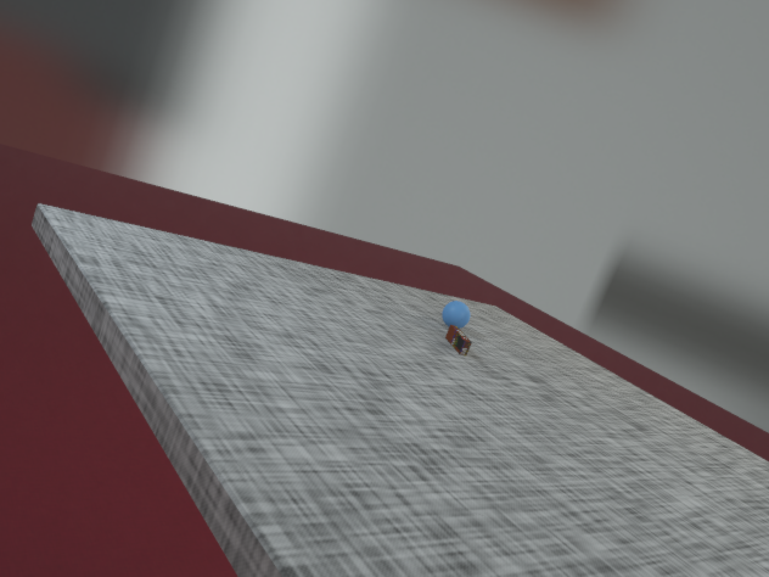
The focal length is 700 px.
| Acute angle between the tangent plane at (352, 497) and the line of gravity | 90° |
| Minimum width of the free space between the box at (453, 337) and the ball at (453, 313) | 55 mm |
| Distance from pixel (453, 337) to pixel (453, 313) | 85 mm |
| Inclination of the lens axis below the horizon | 11° |
